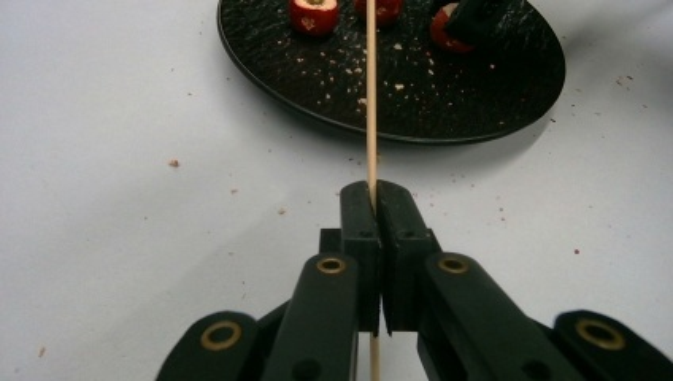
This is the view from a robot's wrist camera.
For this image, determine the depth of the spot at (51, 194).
about 14.5 cm
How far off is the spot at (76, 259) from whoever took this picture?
about 13.1 cm
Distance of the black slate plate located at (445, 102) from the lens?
about 18.6 cm
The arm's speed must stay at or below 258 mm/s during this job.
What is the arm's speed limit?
The arm's speed limit is 258 mm/s.
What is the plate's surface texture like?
The plate has a rough, slate-like surface.
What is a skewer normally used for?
Holding pieces of food together
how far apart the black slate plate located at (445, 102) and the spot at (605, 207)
about 9.6 cm
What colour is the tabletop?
The tabletop is white or pale grey.
